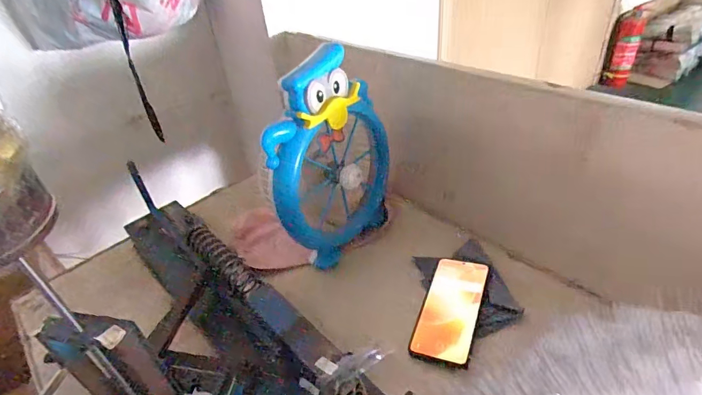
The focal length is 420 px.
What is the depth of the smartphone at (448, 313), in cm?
56.1
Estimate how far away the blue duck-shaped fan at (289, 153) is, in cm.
62.1
